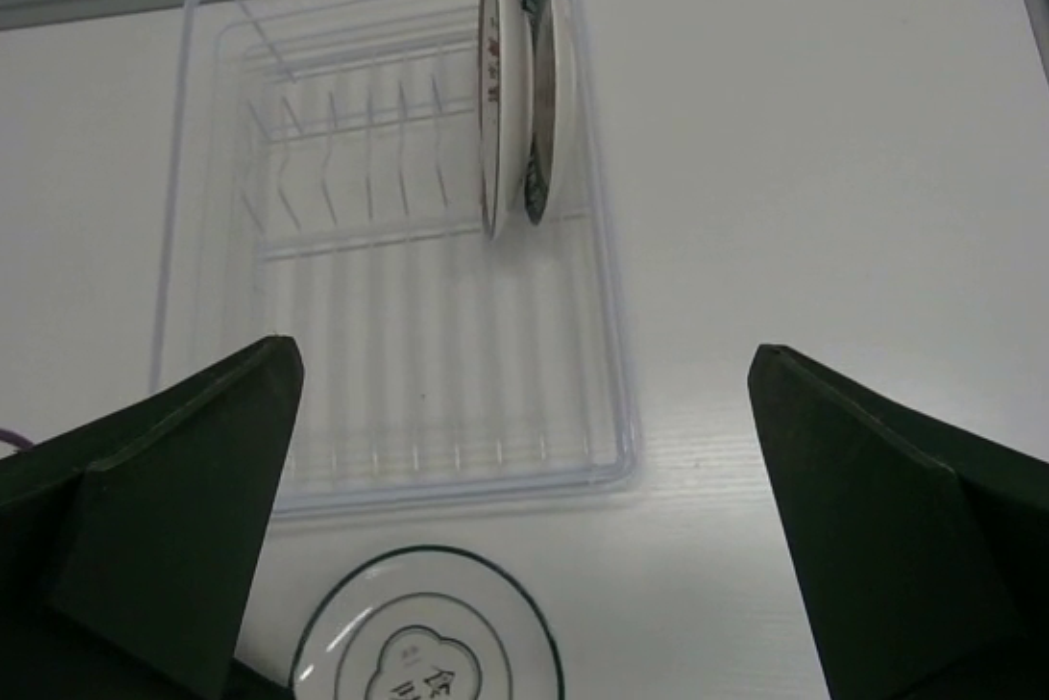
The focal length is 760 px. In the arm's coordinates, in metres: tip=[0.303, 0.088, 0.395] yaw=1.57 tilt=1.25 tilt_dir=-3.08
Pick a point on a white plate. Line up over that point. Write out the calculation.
White plate: at (427, 624)
Going straight down, the gripper lands at: (637, 503)
Offset right in the image ~ -0.148 m
Offset up in the image ~ -0.075 m
Image right, in the arm's axes = (cos(yaw), sin(yaw)) = (cos(1.57), sin(1.57)) = (0.001, 1.000)
Image up, in the arm's axes = (-sin(yaw), cos(yaw)) = (-1.000, 0.001)
Move = offset right * image right + offset up * image up = -0.148 * (0.001, 1.000) + (-0.075) * (-1.000, 0.001) = (0.075, -0.148) m
New position = tip + move = (0.303, 0.088) + (0.075, -0.148) = (0.378, -0.060) m
Distance to move = sqrt(0.075**2 + (-0.148)**2) = 0.166 m
Lined up to begin with (within 0.02 m)? 0.166 >= 0.02, so no
